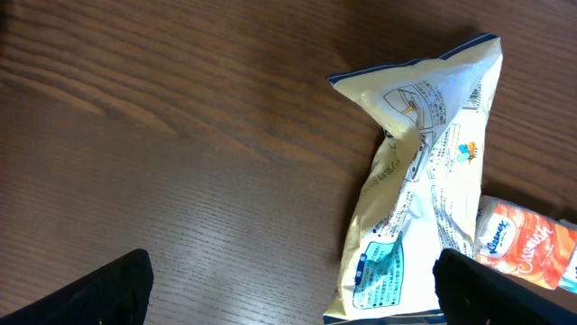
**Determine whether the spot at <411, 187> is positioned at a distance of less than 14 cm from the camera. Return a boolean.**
False

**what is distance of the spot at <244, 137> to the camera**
24.0 cm

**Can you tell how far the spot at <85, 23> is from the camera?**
22.7 cm

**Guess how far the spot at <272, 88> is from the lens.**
23.9 cm

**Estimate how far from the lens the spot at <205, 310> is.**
24.8 cm

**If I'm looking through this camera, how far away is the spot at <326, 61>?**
24.0 cm

